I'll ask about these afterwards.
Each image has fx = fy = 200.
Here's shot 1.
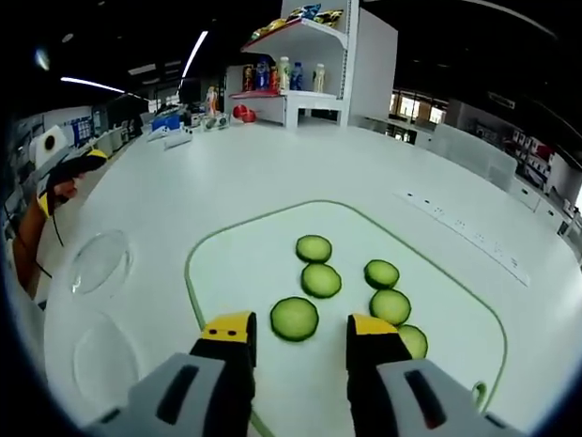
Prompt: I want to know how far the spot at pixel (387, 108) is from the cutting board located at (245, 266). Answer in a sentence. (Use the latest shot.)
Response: It comes to 336.6 cm.

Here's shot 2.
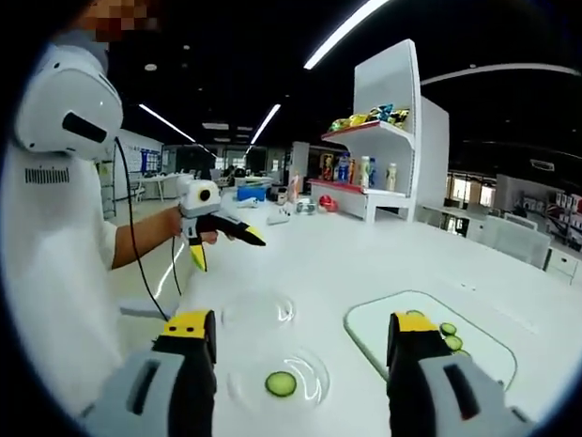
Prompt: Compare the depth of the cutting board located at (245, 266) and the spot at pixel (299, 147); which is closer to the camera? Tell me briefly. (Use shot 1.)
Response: The cutting board located at (245, 266), I think.

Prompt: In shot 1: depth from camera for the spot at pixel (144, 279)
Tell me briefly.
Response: Estimated at 14.4 cm.

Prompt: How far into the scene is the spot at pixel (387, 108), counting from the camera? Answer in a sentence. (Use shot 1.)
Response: The spot at pixel (387, 108) sits about 254.1 cm away.

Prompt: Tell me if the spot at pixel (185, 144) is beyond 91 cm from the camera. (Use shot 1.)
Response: no

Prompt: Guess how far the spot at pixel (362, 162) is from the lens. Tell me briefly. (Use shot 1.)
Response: Close to 42.5 cm.

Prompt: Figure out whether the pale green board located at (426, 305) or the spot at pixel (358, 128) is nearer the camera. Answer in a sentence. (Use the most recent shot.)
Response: The pale green board located at (426, 305) is closer.

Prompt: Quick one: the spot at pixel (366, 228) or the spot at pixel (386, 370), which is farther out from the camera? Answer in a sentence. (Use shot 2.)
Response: That's the spot at pixel (366, 228).

